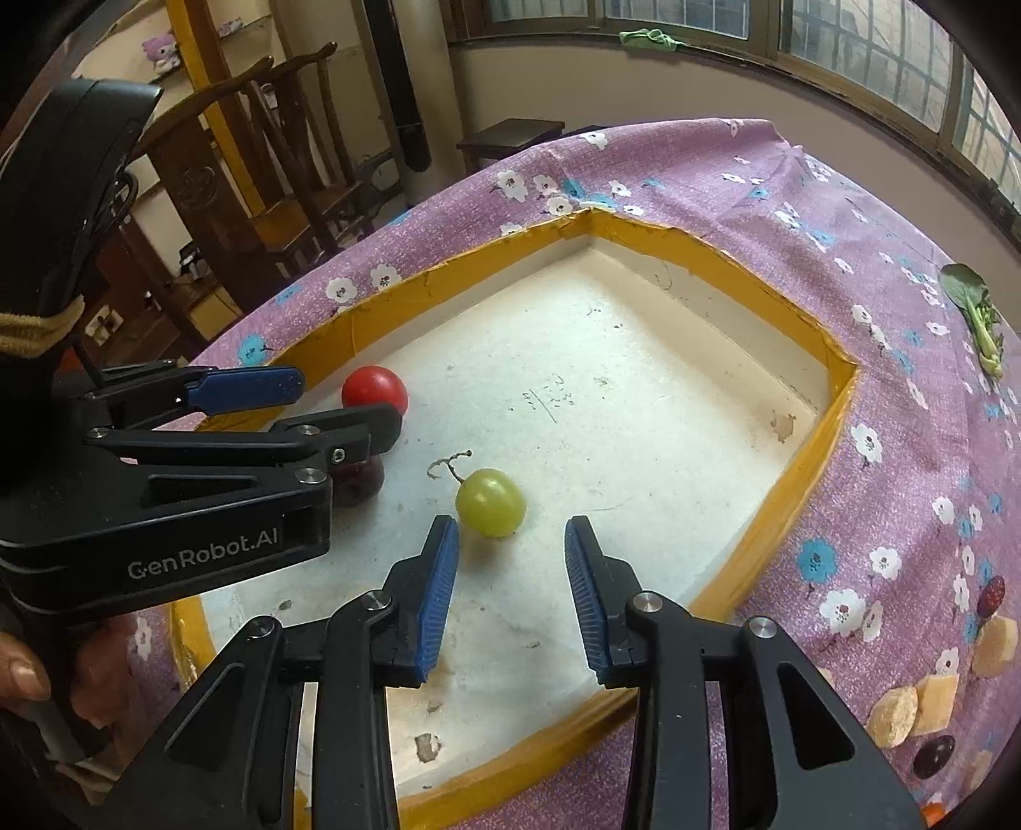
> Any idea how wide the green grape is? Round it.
Approx. 3 centimeters
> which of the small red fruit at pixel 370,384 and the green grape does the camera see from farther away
The small red fruit
